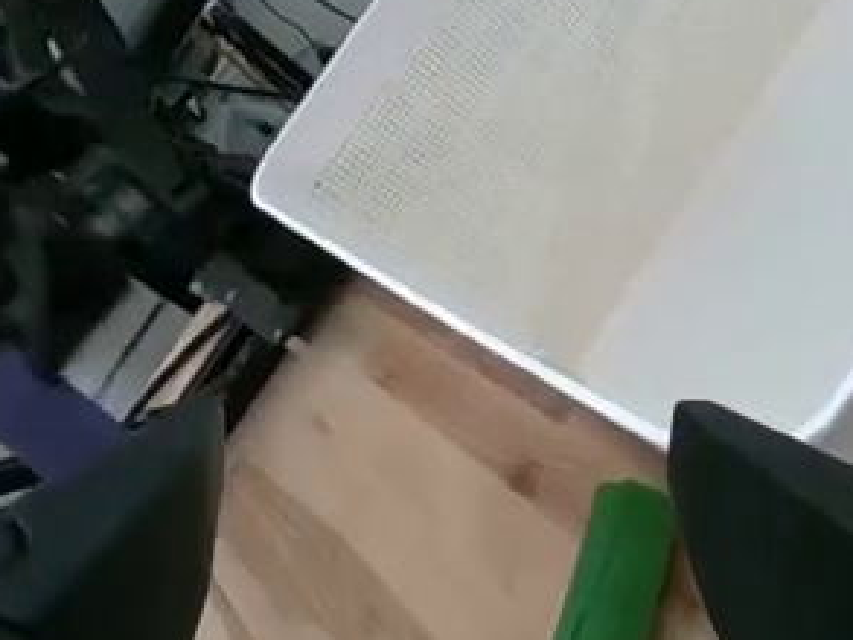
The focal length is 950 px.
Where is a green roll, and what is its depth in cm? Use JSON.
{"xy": [601, 638], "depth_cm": 39.8}
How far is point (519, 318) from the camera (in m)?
0.499
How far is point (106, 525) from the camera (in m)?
0.074
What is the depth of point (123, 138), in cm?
67.1
